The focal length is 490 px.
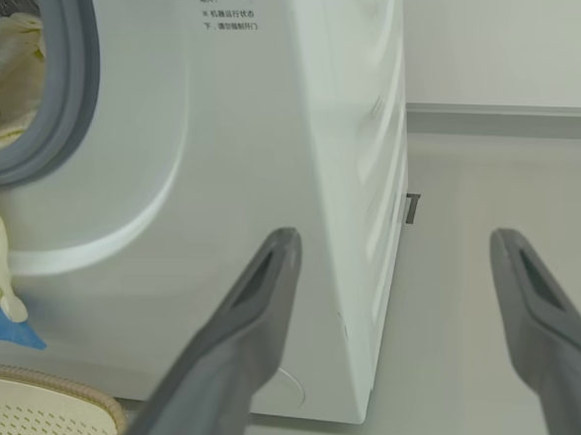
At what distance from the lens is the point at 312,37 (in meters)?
0.235

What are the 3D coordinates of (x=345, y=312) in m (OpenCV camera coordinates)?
(0.036, 0.064, 0.324)

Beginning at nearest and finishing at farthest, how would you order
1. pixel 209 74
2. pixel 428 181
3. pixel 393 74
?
pixel 209 74 < pixel 393 74 < pixel 428 181

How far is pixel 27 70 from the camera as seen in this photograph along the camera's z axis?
404mm

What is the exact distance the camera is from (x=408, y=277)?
1.875 feet

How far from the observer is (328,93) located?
10.37 inches

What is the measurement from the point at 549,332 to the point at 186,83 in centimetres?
20.9

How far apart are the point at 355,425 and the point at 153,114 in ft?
1.019

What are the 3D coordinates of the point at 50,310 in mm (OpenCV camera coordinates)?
(-177, 71, 398)

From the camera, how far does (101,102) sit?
28.5cm

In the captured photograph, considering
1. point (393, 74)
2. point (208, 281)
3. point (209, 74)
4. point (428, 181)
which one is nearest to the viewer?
point (209, 74)

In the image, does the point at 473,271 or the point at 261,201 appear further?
the point at 473,271

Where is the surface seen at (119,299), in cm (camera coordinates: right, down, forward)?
(-11.9, 5.8, 36.7)

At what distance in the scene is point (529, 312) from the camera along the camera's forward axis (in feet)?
0.264

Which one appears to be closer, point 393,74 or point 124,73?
point 124,73

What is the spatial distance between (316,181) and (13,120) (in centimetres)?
24.0

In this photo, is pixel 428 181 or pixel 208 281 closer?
pixel 208 281

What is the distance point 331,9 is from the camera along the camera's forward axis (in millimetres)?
265

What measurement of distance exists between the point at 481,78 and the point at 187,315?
0.592 meters

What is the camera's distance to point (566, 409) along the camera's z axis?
65 mm

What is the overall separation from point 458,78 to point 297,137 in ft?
1.906

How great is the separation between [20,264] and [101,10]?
0.210 m

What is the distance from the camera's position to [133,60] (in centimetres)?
26.3
